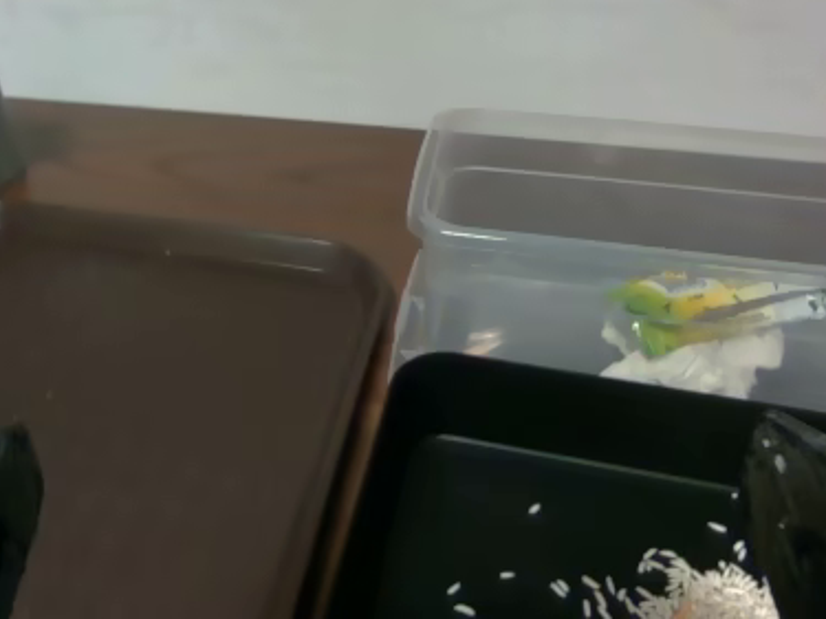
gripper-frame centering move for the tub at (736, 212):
19.1 cm right, 8.4 cm down
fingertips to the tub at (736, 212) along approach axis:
27.9 cm
